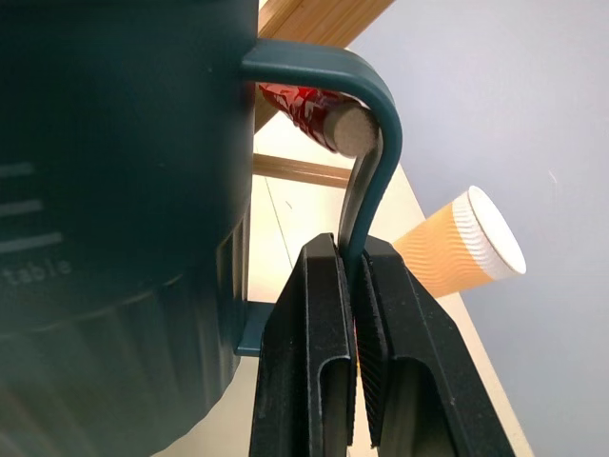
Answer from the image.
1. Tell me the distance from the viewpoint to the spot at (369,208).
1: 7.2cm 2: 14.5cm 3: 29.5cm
1: 7.2cm
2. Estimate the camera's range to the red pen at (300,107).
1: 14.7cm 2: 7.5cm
2: 7.5cm
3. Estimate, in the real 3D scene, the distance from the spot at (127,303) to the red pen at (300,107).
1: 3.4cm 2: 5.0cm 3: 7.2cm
2: 5.0cm
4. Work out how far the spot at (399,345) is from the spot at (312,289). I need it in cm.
1.7cm.
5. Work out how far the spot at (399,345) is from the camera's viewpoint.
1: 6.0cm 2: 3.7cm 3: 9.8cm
1: 6.0cm
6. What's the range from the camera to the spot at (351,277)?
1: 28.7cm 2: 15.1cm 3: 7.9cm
3: 7.9cm
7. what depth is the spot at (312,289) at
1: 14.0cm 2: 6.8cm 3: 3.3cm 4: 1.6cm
2: 6.8cm
